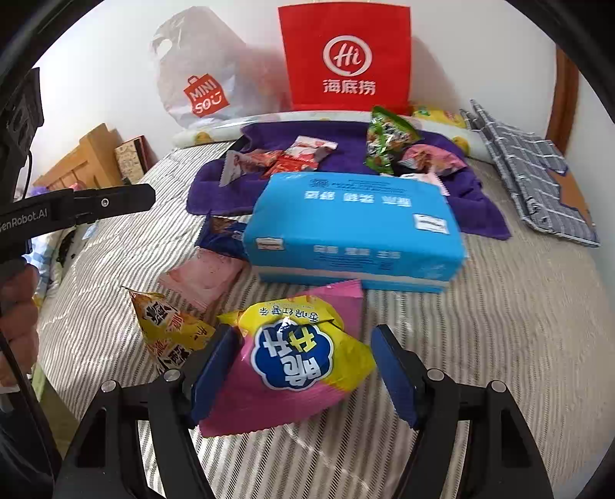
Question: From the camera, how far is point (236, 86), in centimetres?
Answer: 33.7 cm.

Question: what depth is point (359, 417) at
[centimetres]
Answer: 12.7 cm.

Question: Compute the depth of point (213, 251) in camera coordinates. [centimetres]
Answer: 18.9 cm.

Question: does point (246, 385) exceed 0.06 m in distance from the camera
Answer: Yep.

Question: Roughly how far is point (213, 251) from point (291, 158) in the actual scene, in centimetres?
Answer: 17.2 cm.

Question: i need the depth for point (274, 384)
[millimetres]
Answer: 97 mm.

